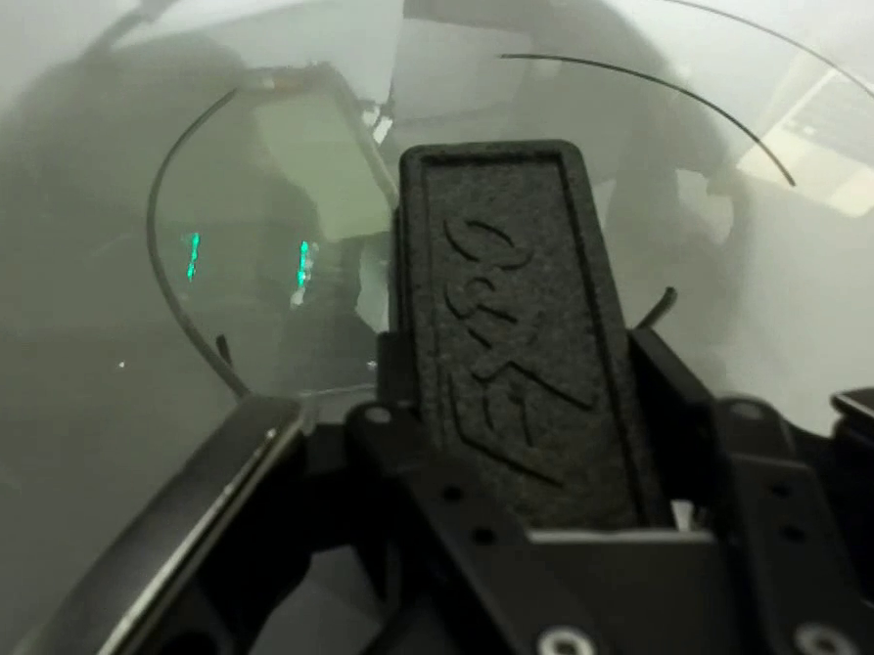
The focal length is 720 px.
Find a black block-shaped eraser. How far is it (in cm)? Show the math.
Pixel: (504, 312)
Edge pixels: (414, 367), (621, 317)
Size in pixels = √((621 - 414)² + (367 - 317)²) = 213 px
True size ≈ 4.7 cm
Depth = focal length · true size / size in pixels = 720 · 4.7 / 213 = 15.9 cm
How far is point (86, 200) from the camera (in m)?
0.246
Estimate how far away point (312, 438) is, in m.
0.124
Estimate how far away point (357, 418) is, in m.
0.122
